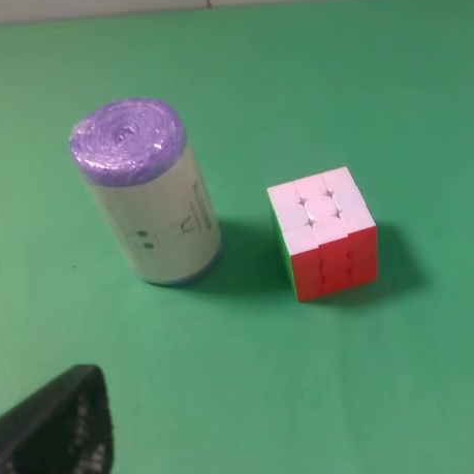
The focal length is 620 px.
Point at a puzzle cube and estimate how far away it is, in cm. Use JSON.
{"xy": [324, 226], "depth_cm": 38.2}
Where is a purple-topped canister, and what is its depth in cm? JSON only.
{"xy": [132, 153], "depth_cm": 34.7}
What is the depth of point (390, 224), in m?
0.46
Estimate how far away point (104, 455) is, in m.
0.12
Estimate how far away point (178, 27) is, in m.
0.63
